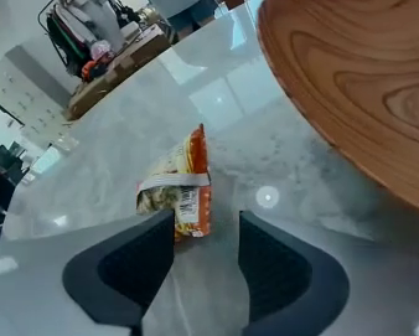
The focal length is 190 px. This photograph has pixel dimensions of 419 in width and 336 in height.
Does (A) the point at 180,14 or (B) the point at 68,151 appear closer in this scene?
(B) the point at 68,151

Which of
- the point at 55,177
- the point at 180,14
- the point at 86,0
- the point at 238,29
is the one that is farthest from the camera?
the point at 86,0

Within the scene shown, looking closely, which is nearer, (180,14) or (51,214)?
(51,214)

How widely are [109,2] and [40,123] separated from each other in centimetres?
230.5

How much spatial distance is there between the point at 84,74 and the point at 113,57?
37.9 cm

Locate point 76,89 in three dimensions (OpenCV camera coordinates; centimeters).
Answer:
(-164.3, -87.0, 186.3)

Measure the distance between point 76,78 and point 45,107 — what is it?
2.252ft

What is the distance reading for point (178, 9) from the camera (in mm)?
926

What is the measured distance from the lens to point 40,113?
2343 millimetres

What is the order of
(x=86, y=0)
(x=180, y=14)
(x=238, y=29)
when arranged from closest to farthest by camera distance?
(x=238, y=29)
(x=180, y=14)
(x=86, y=0)

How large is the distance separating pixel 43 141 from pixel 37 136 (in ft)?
0.499

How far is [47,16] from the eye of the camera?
54.45 inches

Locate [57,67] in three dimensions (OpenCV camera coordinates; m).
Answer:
(-2.456, -1.452, 2.204)

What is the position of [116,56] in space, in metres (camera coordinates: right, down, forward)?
(-1.021, -1.160, 1.662)

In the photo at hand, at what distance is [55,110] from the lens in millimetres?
2391

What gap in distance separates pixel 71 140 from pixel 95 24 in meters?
2.531

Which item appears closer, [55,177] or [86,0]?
[55,177]

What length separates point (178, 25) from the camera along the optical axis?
1.050 m

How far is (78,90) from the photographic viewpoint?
173.3 cm

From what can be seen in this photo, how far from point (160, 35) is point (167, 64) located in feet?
4.824

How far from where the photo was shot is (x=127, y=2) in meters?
1.949

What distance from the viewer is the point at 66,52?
178.3 cm

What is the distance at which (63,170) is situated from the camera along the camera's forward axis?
34.4cm
